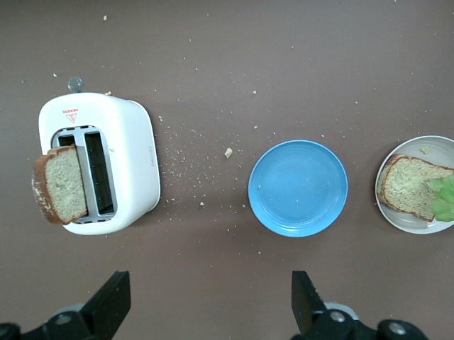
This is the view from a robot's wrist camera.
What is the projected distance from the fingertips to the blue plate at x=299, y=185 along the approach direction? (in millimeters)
400
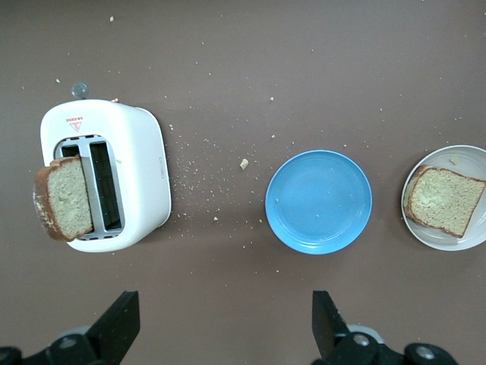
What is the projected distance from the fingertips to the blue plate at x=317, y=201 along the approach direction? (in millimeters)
401
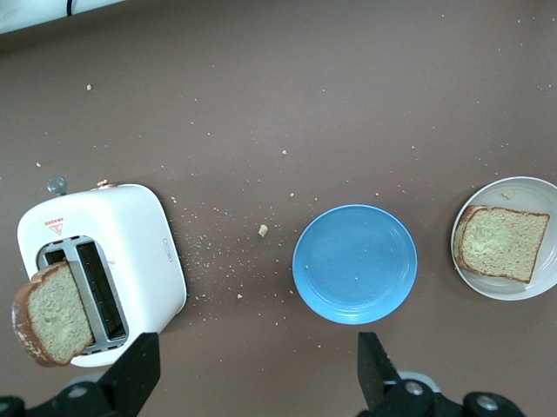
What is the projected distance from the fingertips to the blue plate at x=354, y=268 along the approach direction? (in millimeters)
385
